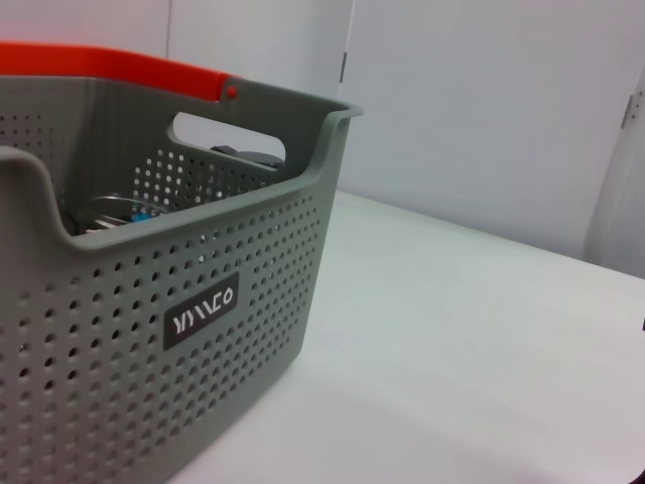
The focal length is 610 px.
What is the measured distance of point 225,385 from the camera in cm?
34.6

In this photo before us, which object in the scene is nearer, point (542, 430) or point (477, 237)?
point (542, 430)

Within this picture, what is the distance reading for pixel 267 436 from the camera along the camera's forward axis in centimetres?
37.8

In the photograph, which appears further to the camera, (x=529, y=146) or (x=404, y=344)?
(x=529, y=146)

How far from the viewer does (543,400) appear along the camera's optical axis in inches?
18.46

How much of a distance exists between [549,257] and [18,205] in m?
0.726

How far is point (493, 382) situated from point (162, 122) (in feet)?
1.109

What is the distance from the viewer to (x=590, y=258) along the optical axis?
33.71 inches

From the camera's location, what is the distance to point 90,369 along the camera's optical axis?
0.248 m

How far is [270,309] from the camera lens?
37.4cm

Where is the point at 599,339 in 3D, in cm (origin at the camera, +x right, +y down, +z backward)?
(26.9, 8.9, -59.0)

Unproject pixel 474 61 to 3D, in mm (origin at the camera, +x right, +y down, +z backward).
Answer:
(217, -253, -847)

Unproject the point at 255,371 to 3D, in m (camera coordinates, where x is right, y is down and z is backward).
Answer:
(-0.037, 0.078, -0.380)

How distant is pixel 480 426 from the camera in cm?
42.4

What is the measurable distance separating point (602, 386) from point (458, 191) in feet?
1.457

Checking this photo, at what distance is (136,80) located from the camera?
0.508 metres

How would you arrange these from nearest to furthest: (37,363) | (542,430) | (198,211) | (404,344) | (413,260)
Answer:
(37,363) → (198,211) → (542,430) → (404,344) → (413,260)

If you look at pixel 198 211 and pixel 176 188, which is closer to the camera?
pixel 198 211

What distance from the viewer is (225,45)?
0.668 meters

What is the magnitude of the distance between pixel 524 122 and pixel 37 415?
76.0 cm

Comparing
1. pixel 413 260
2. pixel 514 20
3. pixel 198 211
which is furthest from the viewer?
pixel 514 20

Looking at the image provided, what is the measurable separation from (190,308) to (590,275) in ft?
2.010
